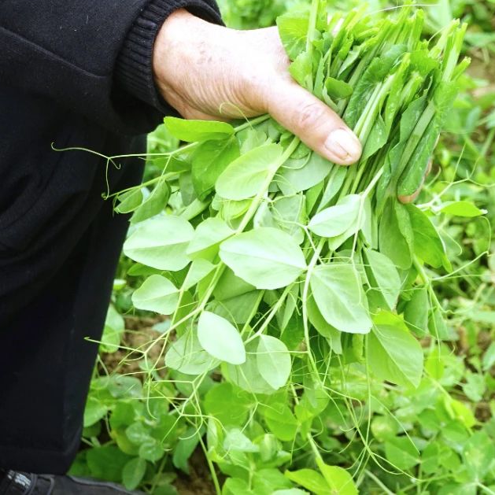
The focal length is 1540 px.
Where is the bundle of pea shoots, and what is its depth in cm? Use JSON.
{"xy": [305, 218], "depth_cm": 97.8}
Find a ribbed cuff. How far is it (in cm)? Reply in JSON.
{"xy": [144, 42], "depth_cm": 99.0}
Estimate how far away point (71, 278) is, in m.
1.15
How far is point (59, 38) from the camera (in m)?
0.99
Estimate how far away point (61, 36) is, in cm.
99.4
